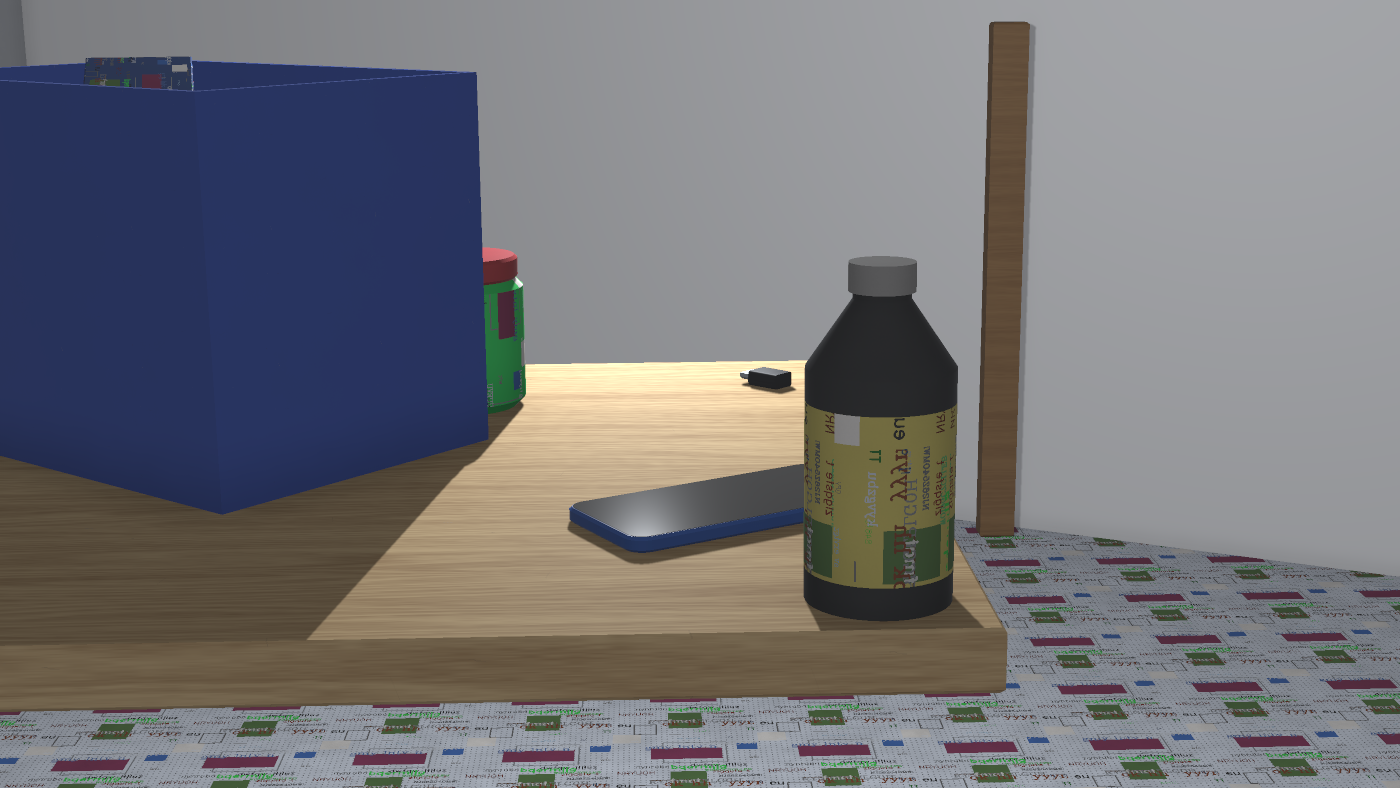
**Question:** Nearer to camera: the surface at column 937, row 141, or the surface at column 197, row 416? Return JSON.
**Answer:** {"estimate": "surface at column 197, row 416"}

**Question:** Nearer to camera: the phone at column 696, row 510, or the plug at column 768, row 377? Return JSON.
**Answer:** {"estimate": "phone"}

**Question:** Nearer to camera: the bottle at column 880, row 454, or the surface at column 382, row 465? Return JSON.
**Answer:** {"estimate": "bottle at column 880, row 454"}

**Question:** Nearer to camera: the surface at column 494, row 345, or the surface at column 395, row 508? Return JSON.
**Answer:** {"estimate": "surface at column 395, row 508"}

